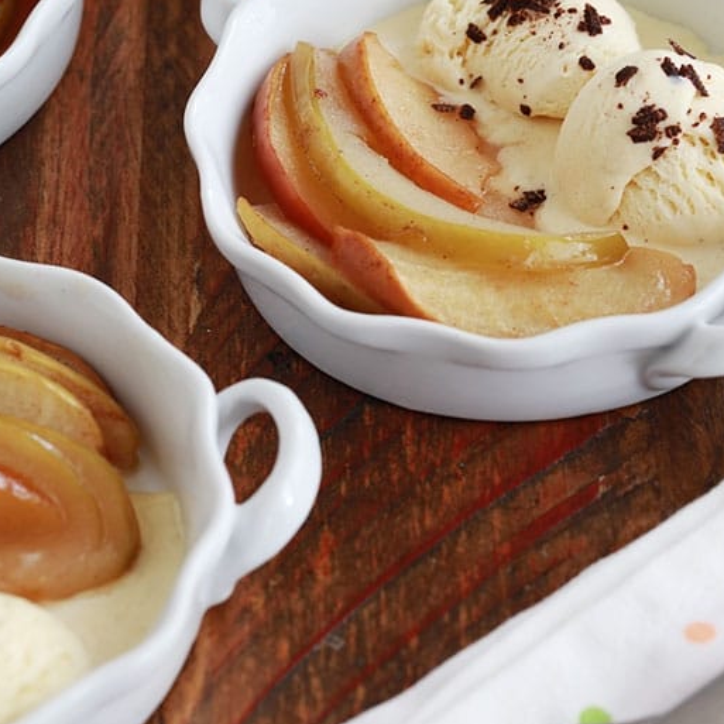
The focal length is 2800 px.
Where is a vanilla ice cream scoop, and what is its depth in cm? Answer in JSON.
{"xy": [671, 151], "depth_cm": 60.4}
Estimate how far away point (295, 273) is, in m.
0.588
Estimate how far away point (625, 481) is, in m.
0.589
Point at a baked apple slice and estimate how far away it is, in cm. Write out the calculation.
Position in the image: (511, 288)
Edge pixels: (336, 261), (689, 294)
Span in the image = sqrt((689 - 336)^2 + (294 - 261)^2) = 355 px
True span ≈ 7.4 cm
Distance = focal length * true span / span in the image = 2800 * 7.4 / 355 = 58.4 cm
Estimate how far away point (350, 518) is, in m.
0.584
